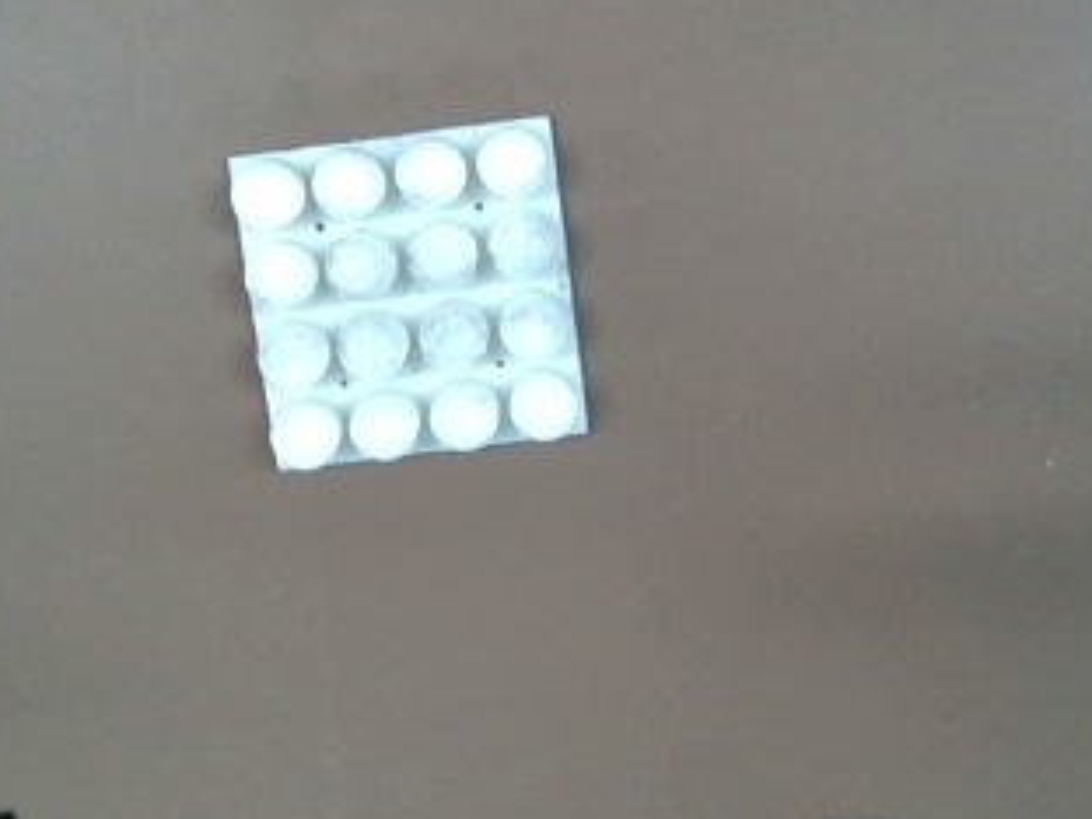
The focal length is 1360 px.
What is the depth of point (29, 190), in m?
0.54
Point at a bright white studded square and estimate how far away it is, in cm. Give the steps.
Pixel: (400, 257)
Edges: (254, 316), (570, 275)
Size in pixels = √((570 − 254)² + (316 − 275)²) = 319 px
True size ≈ 12.6 cm
Depth = focal length × true size ÷ size in pixels = 1360 × 12.6 ÷ 319 = 53.7 cm
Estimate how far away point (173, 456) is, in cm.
55.7
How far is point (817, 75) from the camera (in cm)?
52.7
